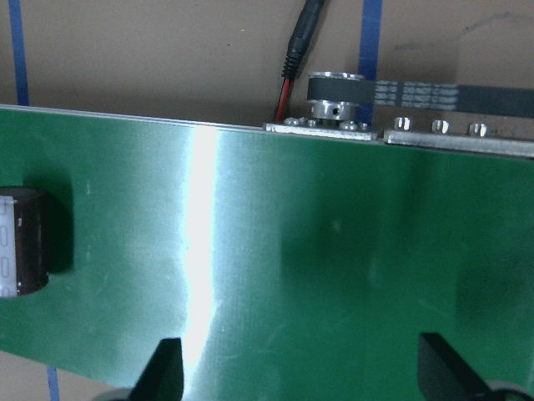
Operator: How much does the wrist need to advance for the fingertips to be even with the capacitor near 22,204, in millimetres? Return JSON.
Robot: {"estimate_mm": 33}
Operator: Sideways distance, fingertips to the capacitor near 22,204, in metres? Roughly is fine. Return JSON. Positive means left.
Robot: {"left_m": 0.13}
